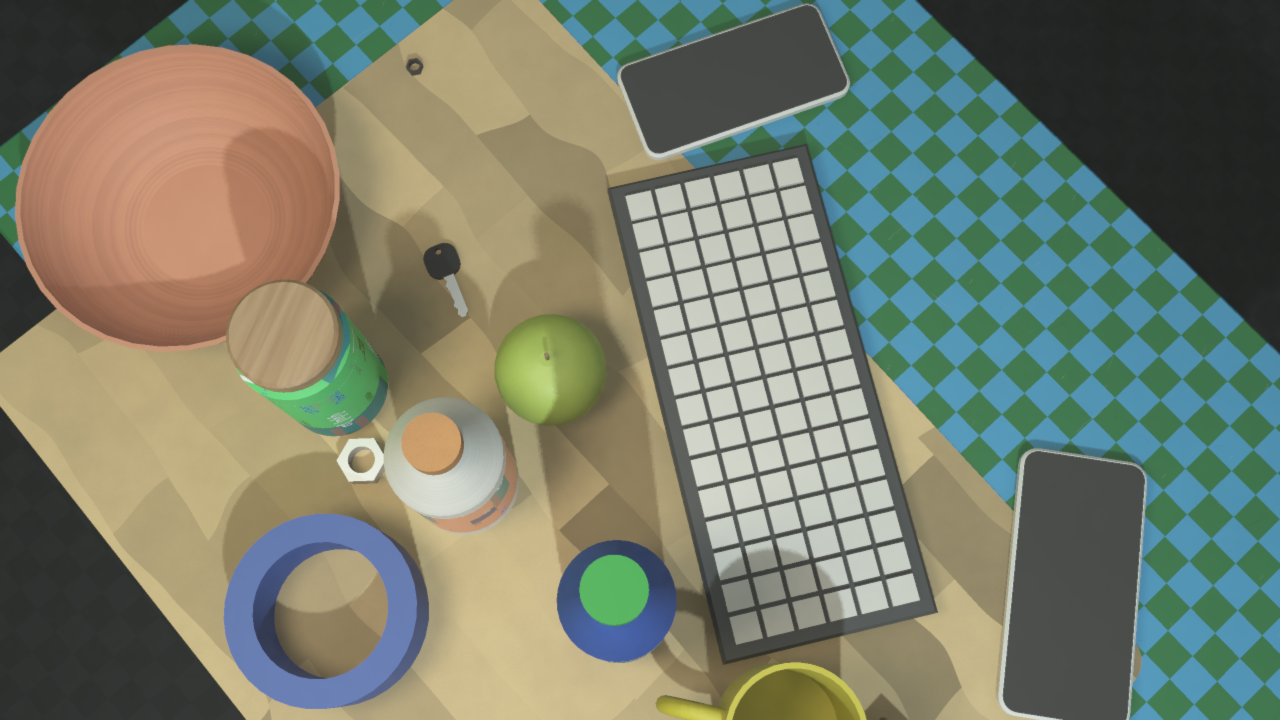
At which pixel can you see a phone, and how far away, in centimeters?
(1072, 588), 81.9 centimeters

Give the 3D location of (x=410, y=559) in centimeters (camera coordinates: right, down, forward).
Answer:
(-13.5, 11.7, 81.1)

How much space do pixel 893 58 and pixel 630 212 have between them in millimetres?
206

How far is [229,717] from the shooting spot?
1.59 m

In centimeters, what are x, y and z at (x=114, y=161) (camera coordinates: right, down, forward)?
(-32.9, -12.4, 86.6)

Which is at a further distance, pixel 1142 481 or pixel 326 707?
pixel 1142 481

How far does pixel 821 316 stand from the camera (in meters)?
0.85

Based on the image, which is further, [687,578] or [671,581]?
[687,578]

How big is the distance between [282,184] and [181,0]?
1.04 m

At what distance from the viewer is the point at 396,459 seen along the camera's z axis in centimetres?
72.2

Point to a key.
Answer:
(446, 271)

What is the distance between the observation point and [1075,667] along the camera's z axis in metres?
0.81

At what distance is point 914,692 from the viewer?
813 millimetres

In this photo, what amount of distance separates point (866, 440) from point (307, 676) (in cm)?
35.4

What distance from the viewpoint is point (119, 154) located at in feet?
2.84

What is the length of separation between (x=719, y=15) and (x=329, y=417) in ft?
1.21

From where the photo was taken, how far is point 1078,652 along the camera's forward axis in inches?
31.93

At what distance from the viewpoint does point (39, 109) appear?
175.0 cm

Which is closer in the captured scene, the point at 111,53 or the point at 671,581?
the point at 671,581
